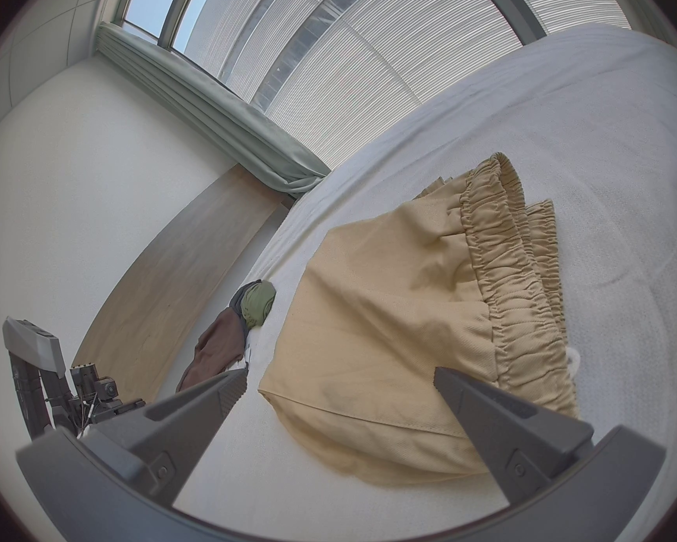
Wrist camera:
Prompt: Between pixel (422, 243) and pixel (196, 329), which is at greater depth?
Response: Pixel (196, 329) is deeper.

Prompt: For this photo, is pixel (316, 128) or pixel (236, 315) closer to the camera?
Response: Pixel (236, 315), it seems.

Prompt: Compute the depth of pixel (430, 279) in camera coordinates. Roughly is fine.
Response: Somewhere near 11 cm.

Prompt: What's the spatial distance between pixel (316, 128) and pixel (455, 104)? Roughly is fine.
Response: 90 cm

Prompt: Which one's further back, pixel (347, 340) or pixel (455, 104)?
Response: Pixel (455, 104) is further.

